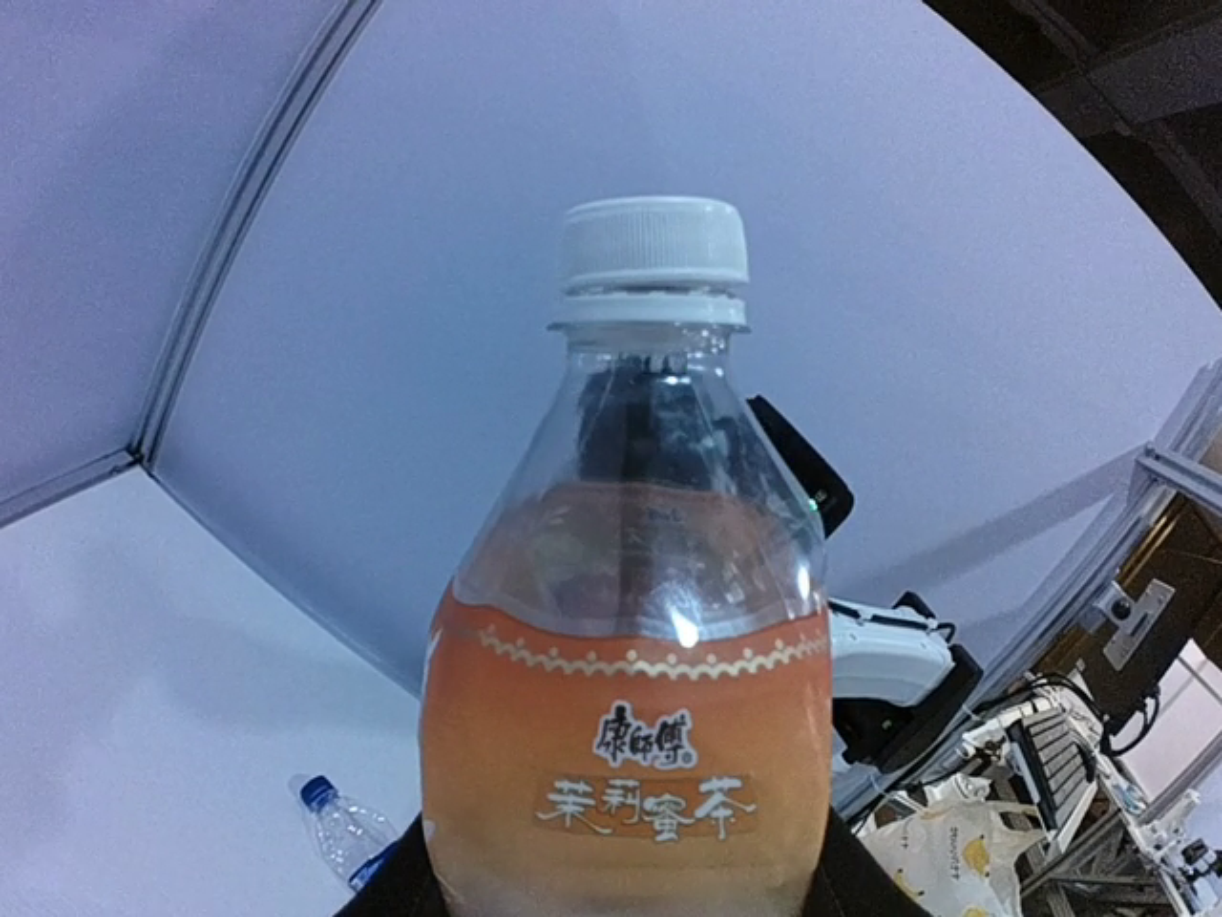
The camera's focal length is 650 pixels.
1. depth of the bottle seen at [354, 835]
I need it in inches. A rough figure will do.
around 19 inches
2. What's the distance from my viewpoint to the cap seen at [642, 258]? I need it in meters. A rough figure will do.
around 0.08 meters
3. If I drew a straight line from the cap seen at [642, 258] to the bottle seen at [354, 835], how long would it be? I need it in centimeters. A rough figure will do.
around 59 centimeters
